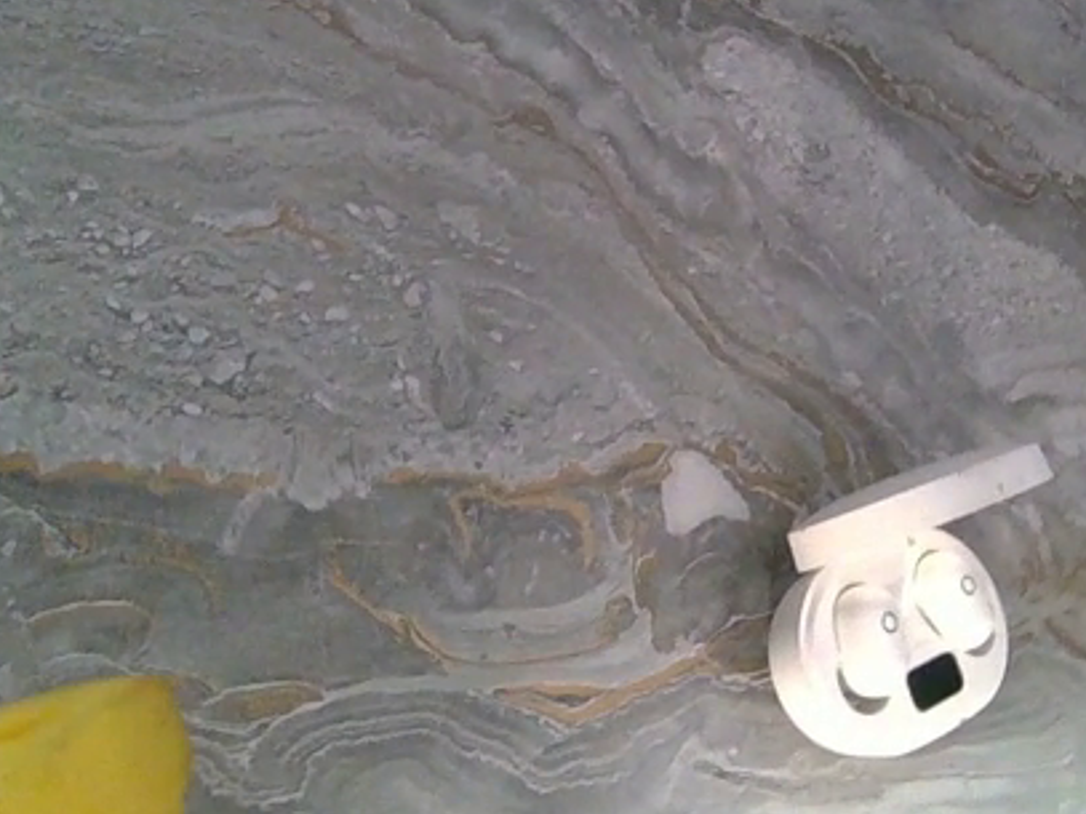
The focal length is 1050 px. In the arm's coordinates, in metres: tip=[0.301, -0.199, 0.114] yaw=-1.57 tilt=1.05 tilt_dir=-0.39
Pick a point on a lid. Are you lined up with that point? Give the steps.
Lid: at (945, 492)
Going straight down, the gripper lands at: (365, 799)
Gap right in the picture ≈ 0.081 m
Gap up in the picture ≈ 0.052 m
Picture right, in the arm's axes = (cos(yaw), sin(yaw)) = (cos(-1.57), sin(-1.57)) = (0.001, -1.000)
Picture up, in the arm's axes = (-sin(yaw), cos(yaw)) = (1.000, 0.001)
Move = gap right × picture right + gap up × picture up = 0.081 × (0.001, -1.000) + 0.052 × (1.000, 0.001) = (0.052, -0.081) m
New position = tip + move = (0.301, -0.199) + (0.052, -0.081) = (0.353, -0.280) m
Length of the move = √(0.052² + (-0.081)²) = 0.096 m
Lined up (within 0.02 m)? 0.096 ≥ 0.02, so no
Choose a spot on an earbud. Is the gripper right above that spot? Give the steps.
Earbud: at (868, 620)
Going straight down, the gripper lands at: (365, 799)
Gap right in the picture ≈ 0.087 m
Gap up in the picture ≈ 0.035 m
Picture right, in the arm's axes = (cos(yaw), sin(yaw)) = (cos(-1.57), sin(-1.57)) = (0.001, -1.000)
Picture up, in the arm's axes = (-sin(yaw), cos(yaw)) = (1.000, 0.001)
Move = gap right × picture right + gap up × picture up = 0.087 × (0.001, -1.000) + 0.035 × (1.000, 0.001) = (0.035, -0.087) m
New position = tip + move = (0.301, -0.199) + (0.035, -0.087) = (0.336, -0.286) m
Length of the move = √(0.035² + (-0.087)²) = 0.094 m
Lined up (within 0.02 m)? 0.094 ≥ 0.02, so no
